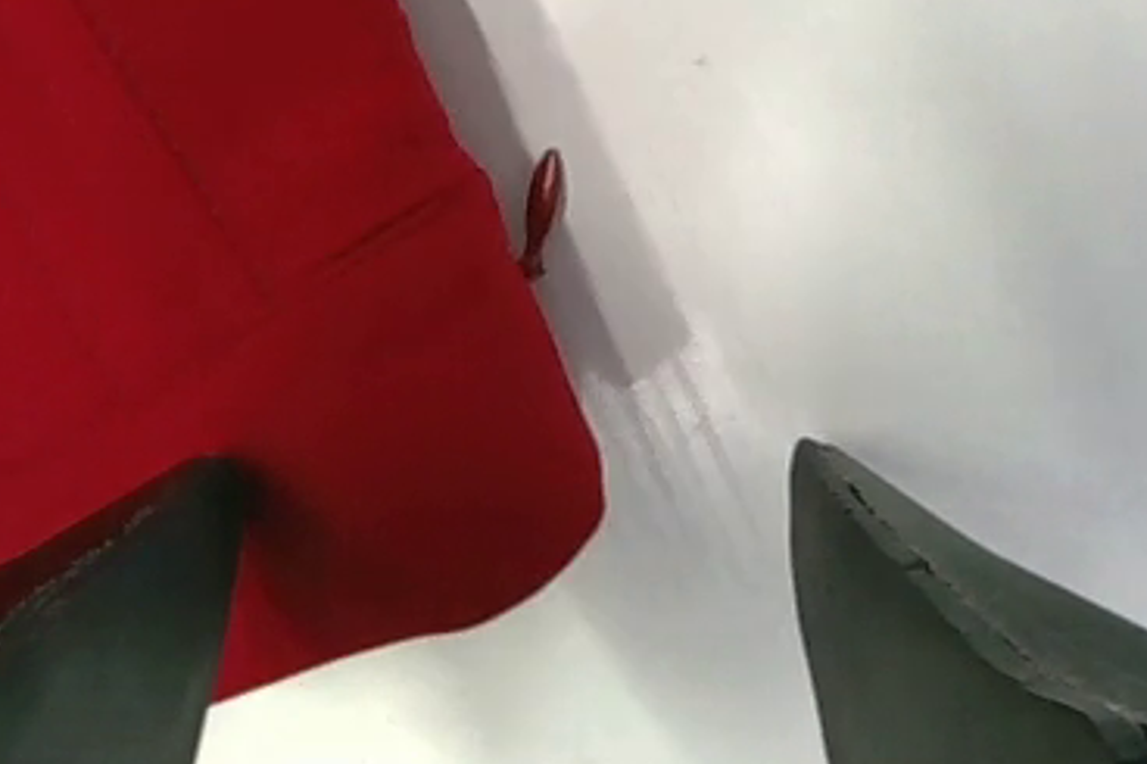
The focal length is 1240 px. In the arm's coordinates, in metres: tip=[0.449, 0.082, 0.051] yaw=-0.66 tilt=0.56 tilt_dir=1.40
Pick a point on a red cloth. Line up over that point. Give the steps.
Red cloth: pixel (10, 166)
Going straight down, the gripper lands at: (536, 440)
Gap right in the picture ≈ -0.067 m
Gap up in the picture ≈ 0.034 m
Picture right, in the arm's axes = (cos(yaw), sin(yaw)) = (cos(-0.66), sin(-0.66)) = (0.790, -0.613)
Picture up, in the arm's axes = (-sin(yaw), cos(yaw)) = (0.613, 0.790)
Move = gap right · picture right + gap up · picture up = -0.067 · (0.790, -0.613) + 0.034 · (0.613, 0.790) = (-0.032, 0.068) m
Target = tip + move = (0.449, 0.082) + (-0.032, 0.068) = (0.417, 0.150) m
Length of the move = √((-0.032)² + 0.068²) = 0.075 m
Already lined up (within 0.02 m)? 0.075 ≥ 0.02, so no
